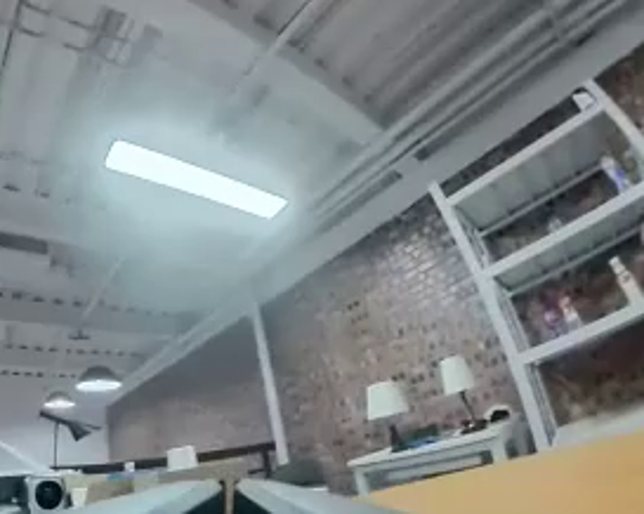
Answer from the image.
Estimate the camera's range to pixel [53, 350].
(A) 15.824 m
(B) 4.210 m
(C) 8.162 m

B

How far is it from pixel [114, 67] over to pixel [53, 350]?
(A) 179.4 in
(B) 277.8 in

A

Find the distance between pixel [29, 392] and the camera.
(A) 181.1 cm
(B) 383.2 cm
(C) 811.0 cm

B

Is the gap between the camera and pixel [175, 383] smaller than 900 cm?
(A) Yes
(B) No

A

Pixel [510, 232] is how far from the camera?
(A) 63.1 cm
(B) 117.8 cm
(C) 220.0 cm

C

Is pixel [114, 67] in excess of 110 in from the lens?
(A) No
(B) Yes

A

